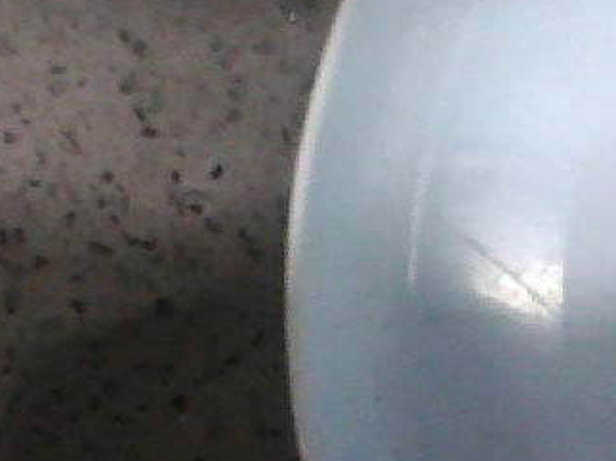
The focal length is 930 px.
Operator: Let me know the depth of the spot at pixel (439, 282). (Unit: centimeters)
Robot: 12 centimeters
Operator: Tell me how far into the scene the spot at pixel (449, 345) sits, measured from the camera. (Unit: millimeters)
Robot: 119 millimeters
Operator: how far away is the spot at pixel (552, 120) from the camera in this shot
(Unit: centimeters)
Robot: 12 centimeters
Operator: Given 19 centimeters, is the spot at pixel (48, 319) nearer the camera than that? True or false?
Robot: True
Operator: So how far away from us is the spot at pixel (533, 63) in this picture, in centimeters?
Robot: 11 centimeters
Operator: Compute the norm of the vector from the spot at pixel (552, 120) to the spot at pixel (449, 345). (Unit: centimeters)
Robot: 3 centimeters
